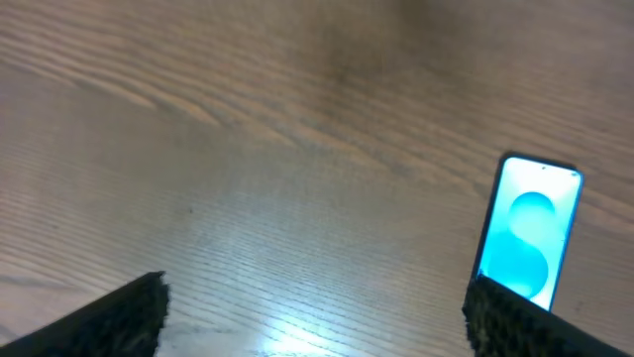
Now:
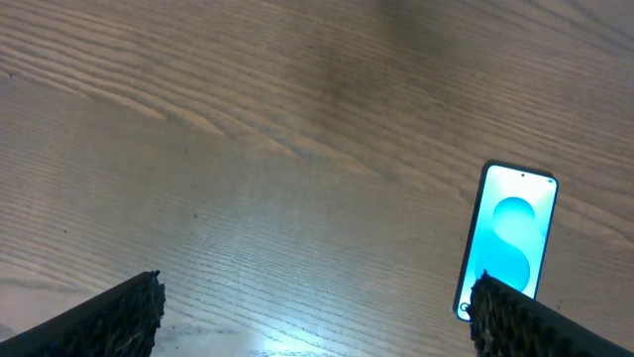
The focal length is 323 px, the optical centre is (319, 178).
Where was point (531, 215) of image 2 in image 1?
[551, 211]
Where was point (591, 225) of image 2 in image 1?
[617, 222]
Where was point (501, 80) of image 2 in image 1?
[522, 64]
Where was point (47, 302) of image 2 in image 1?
[39, 300]
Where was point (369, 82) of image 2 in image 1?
[377, 67]
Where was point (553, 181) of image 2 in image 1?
[577, 175]
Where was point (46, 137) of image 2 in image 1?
[31, 128]
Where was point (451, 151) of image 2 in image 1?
[464, 142]
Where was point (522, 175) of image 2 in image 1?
[543, 167]
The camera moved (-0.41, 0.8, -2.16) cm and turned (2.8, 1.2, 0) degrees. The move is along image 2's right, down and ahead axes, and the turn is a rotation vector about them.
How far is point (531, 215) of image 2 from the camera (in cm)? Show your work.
Match in image 1: (551, 211)
Lens distortion: small
Without the rotation = (551, 211) rotated by (-2.8, -1.2, 0) degrees = (542, 226)
Parallax in x = 542 - 531 = 11 px
Pixels from centre = 542 - 319 = 223 px
Depth = (focal length * move right - pixels from centre * move ahead) / parallax = (323 * (-0.41) - 223 * (-2.16)) / 11 = (-132.43 - (-481.68)) / 11 = 349.25 / 11 = 31.8 cm
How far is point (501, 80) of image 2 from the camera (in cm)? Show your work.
Match in image 1: (522, 64)
Lens distortion: small
Without the rotation = (522, 64) rotated by (-2.8, -1.2, 0) degrees = (510, 83)
Parallax in x = 510 - 501 = 9 px, too small to triangulate
Depth ~ 32.7 cm
